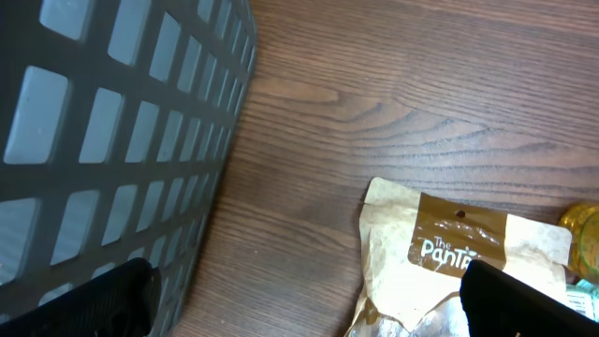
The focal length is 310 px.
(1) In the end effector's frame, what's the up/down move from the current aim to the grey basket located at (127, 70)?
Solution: 2.2in up
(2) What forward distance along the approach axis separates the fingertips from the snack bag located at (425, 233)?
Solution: 4.8in
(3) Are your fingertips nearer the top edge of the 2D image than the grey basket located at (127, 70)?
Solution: no
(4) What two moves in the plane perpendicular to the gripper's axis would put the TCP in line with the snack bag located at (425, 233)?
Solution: 3.9in right, 3.1in down
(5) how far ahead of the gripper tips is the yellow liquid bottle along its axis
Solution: 4.7in
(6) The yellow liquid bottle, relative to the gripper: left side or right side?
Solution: right
